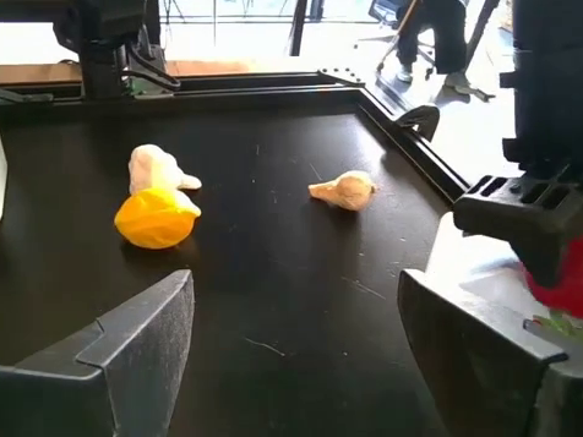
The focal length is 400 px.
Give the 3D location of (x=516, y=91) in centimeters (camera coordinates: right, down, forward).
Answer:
(12.9, -7.4, 23.7)

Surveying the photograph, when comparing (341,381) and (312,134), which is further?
(312,134)

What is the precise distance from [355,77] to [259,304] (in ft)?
1.496

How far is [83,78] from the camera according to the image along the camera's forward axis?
47.9 centimetres

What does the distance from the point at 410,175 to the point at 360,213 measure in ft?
0.360

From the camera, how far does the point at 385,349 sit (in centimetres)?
30.4

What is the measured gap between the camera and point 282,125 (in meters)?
0.540

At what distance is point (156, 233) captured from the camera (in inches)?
12.78

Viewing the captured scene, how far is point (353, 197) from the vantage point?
40.2 centimetres

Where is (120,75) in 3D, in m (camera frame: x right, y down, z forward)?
(-0.218, -0.183, 0.491)

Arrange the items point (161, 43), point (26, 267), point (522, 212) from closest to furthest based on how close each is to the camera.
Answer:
point (522, 212)
point (26, 267)
point (161, 43)

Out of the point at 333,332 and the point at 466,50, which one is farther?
the point at 466,50

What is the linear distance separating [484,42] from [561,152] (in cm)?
400.0

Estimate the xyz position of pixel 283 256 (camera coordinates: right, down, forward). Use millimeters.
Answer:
(-8, 34, 361)

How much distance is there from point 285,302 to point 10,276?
224mm

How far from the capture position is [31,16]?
68.4 centimetres

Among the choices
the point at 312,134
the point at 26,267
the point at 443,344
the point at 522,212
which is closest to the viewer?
the point at 443,344

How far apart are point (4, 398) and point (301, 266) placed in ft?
1.054

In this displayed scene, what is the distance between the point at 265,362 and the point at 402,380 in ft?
0.323

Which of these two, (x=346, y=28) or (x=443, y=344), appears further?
(x=346, y=28)

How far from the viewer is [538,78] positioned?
0.734 feet

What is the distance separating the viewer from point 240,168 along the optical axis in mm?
453

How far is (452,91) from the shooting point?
116.18 inches
